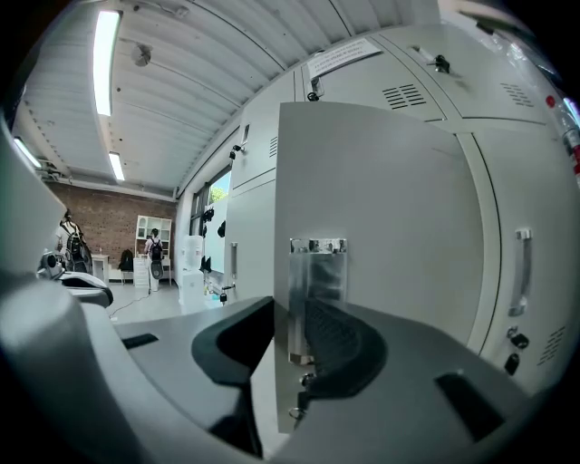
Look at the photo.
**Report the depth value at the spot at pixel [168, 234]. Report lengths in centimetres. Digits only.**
322.4

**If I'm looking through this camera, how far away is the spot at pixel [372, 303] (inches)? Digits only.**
3.8

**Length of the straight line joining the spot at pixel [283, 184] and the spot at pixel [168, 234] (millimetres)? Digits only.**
4725

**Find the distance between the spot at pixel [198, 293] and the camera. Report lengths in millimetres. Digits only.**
1467

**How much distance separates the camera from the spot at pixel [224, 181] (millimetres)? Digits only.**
2338

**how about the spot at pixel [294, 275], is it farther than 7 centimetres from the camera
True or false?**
True.

